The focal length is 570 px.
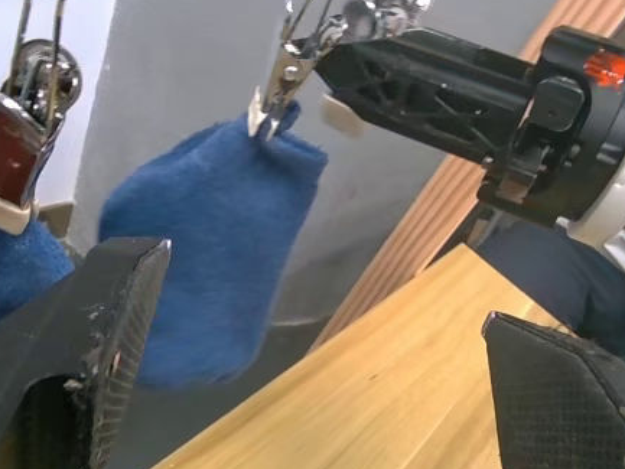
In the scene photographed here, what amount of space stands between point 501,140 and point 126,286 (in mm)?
131

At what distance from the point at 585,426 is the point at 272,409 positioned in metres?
0.284

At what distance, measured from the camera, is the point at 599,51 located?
0.166 metres

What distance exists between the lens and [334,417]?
1.162 feet

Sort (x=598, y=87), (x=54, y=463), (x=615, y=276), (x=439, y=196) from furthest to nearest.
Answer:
(x=615, y=276)
(x=439, y=196)
(x=598, y=87)
(x=54, y=463)

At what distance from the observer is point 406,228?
659mm

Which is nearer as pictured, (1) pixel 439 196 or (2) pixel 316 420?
(2) pixel 316 420

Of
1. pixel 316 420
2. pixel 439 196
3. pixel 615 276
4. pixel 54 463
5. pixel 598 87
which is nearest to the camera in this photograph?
pixel 54 463

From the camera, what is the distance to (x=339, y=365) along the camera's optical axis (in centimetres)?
39.6

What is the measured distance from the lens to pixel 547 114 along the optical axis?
16.4 centimetres

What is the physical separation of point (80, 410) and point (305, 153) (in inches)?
5.98

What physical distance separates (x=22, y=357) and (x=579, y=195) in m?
0.163

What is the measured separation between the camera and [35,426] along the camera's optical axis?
0.200 ft

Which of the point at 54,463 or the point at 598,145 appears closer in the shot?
the point at 54,463

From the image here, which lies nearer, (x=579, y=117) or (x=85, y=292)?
(x=85, y=292)

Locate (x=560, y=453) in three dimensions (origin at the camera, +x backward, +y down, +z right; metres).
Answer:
(-0.080, 0.031, 0.035)

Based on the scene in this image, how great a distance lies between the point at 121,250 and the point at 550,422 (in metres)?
0.069

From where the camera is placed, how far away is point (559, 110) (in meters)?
0.163

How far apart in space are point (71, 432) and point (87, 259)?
2.9 cm

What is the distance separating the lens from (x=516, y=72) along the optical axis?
0.567ft

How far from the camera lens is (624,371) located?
79 millimetres

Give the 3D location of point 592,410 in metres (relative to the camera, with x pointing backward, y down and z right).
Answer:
(-0.075, 0.023, 0.037)

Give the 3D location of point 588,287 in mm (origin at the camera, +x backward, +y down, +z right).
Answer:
(-936, 88, 447)
